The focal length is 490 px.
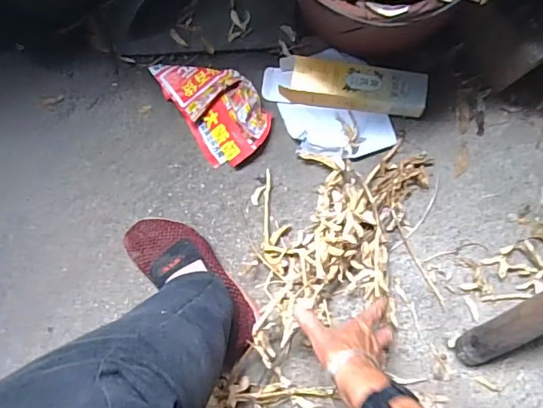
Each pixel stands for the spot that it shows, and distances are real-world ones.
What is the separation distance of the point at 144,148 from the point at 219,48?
7.54 inches

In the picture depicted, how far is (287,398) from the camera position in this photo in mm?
674

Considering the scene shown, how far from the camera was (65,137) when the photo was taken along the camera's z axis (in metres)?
0.759

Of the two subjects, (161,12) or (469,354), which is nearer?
(469,354)

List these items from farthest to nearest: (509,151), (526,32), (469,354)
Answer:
(509,151)
(469,354)
(526,32)

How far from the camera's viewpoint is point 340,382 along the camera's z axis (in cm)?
48.1

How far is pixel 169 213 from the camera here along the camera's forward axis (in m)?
0.733

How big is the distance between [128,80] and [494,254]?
605 millimetres

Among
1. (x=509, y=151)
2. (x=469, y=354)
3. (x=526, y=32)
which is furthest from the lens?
(x=509, y=151)

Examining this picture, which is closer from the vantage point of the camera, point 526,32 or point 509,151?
point 526,32

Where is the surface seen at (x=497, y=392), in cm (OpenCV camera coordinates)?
(31.6, 26.3, 66.8)

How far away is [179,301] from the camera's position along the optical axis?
493mm

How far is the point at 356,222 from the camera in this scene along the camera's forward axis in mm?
652

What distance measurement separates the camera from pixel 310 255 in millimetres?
656

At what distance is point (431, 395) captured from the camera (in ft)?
2.168

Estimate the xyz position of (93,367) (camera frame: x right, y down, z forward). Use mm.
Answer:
(-110, 102, 307)

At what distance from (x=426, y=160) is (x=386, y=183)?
0.071 m

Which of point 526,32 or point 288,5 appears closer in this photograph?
point 526,32

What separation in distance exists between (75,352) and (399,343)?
0.488m

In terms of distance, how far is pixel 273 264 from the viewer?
688 millimetres

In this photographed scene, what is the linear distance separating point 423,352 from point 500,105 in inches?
14.79

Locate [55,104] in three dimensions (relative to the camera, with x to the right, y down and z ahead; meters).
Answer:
(-0.334, -0.154, 0.764)

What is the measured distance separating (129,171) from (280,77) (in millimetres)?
268
